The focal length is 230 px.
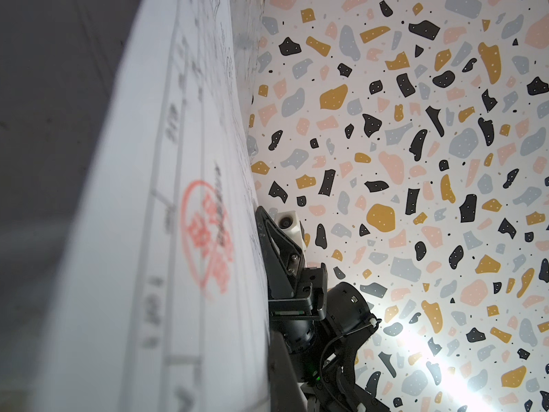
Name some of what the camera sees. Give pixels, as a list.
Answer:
- red stamp (207,235)

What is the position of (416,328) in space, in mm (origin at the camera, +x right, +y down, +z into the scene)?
(319, 258, 509)

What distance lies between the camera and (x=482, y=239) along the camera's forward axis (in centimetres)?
50.7

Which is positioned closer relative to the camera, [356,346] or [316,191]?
[356,346]

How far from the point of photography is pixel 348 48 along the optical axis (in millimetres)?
472

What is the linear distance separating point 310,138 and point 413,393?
0.589 metres

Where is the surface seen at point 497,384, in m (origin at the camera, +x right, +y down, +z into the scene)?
(0.514, 0.383, 0.518)

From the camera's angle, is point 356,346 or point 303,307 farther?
point 356,346

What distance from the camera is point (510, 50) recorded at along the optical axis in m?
0.472

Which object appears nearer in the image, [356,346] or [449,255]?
[356,346]

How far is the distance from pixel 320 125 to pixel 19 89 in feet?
1.529

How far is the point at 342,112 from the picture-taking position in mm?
480

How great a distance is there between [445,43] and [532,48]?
0.166 m

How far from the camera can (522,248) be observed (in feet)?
1.672

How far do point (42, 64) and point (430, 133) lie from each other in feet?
1.909

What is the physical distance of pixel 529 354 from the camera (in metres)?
0.518

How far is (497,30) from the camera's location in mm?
469

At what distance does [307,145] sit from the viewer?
0.483 metres
